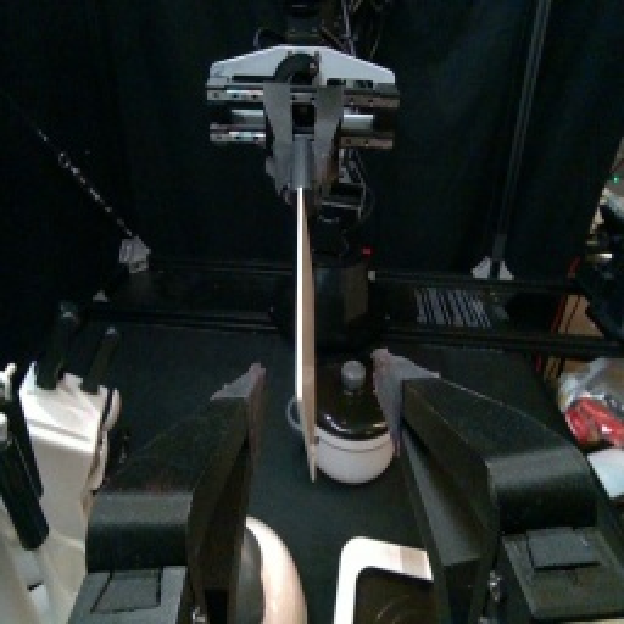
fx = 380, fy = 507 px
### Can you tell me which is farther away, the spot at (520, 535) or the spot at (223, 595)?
Probably the spot at (223, 595).

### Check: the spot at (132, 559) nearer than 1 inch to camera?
no

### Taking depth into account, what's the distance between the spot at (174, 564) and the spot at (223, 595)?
Roughly 1.4 inches.

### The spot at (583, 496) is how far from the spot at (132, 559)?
Looks like 3.3 inches.

